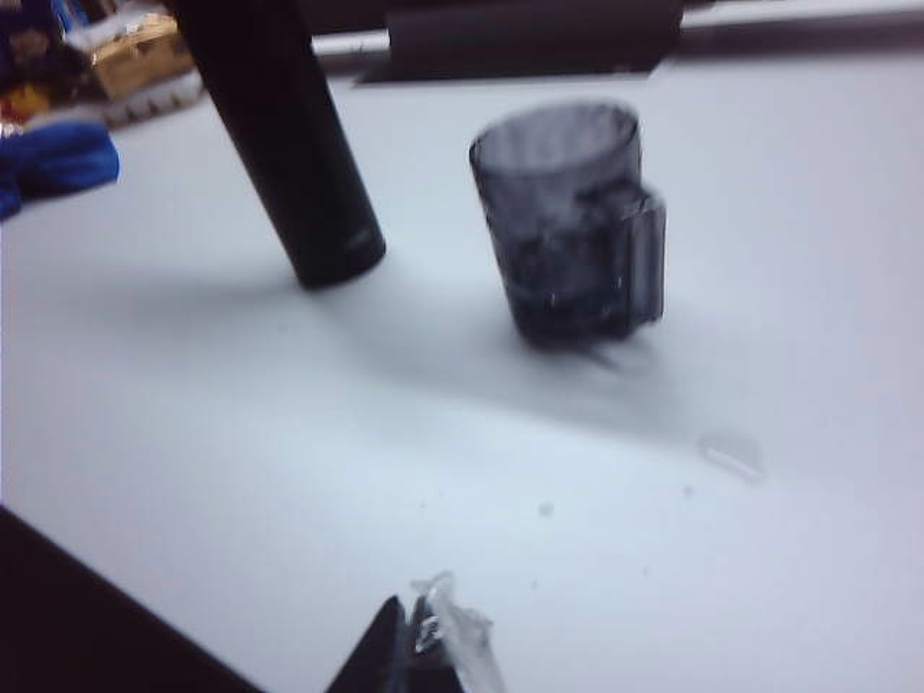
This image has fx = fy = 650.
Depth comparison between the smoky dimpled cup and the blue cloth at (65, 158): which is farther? The blue cloth
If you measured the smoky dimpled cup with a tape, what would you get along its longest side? Around 12 cm
